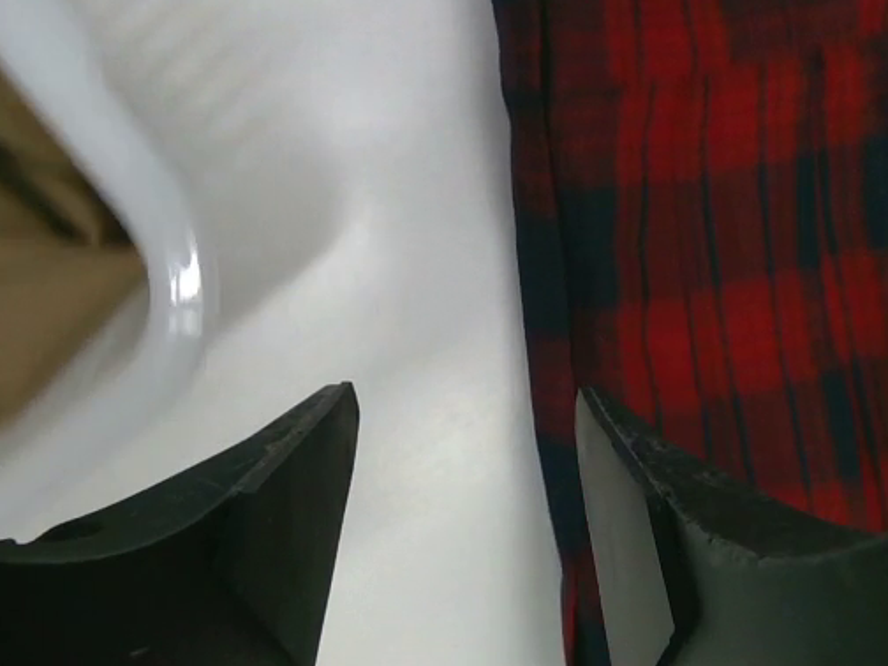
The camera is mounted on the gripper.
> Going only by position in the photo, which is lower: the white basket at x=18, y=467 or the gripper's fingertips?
the white basket at x=18, y=467
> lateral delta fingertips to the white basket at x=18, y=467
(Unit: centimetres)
left by 9.8 centimeters
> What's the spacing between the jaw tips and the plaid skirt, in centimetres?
16.0 centimeters
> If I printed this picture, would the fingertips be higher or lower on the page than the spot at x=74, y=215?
lower
